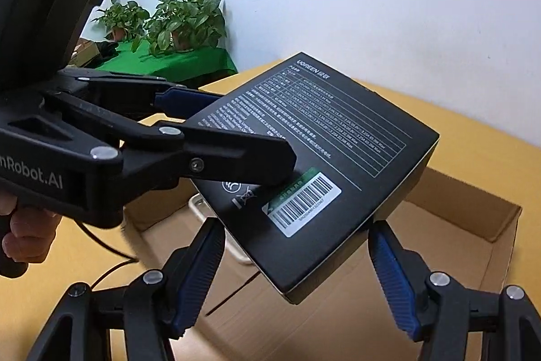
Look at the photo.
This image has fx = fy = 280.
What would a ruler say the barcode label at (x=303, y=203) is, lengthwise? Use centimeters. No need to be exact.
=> Roughly 3 cm.
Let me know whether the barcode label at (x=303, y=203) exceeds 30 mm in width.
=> No
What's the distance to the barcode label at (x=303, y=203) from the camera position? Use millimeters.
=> Roughly 105 mm.
